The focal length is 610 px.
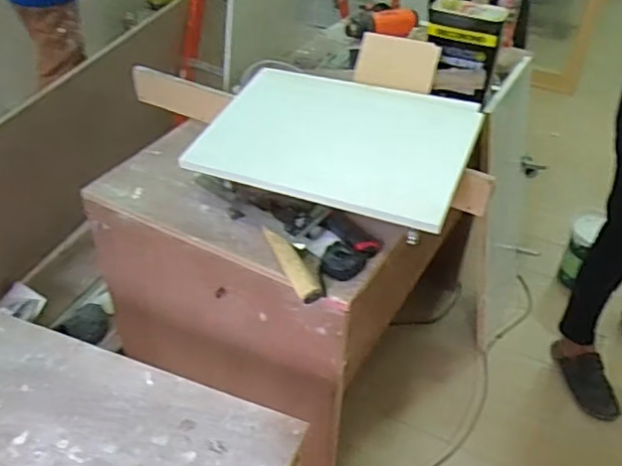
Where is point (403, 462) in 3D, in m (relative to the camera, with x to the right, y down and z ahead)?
(0.243, 0.604, 1.594)

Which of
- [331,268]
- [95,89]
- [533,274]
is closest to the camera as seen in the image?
[331,268]

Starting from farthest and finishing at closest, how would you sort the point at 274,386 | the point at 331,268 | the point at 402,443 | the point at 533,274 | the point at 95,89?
1. the point at 533,274
2. the point at 95,89
3. the point at 402,443
4. the point at 274,386
5. the point at 331,268

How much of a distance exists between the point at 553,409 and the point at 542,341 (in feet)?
0.76

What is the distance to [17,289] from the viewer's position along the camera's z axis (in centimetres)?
177.9

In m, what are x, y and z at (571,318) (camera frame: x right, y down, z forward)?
(0.753, 0.247, 1.749)

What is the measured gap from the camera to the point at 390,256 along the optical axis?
1.12 metres

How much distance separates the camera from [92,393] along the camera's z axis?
3.228 feet

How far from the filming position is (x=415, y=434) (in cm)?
167.2

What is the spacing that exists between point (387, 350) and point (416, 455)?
326 millimetres

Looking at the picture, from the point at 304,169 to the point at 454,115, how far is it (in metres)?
0.31

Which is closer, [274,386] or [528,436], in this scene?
[274,386]

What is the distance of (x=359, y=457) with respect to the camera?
1.59 metres

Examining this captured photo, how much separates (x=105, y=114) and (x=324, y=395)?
1.26 m

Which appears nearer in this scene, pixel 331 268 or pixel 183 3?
pixel 331 268

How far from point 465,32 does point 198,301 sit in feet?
2.75

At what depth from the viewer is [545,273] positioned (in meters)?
2.13

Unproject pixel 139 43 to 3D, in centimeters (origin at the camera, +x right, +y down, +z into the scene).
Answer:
(-56.8, -63.1, 203.4)

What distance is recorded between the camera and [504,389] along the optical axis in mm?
1779

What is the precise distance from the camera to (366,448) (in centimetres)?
162.1

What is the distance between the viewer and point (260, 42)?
60.30 inches

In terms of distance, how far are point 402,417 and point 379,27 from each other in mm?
1122

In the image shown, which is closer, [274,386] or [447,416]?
[274,386]
